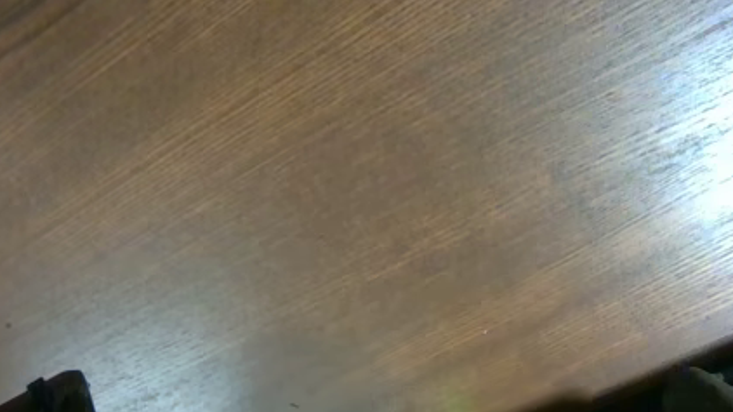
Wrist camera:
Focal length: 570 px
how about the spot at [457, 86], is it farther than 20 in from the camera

No

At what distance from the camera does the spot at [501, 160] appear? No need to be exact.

26 cm

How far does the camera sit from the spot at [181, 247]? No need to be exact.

29 cm

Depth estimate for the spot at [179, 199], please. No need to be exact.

28 cm

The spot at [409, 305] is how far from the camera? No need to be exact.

29 cm

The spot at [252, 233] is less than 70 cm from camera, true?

Yes

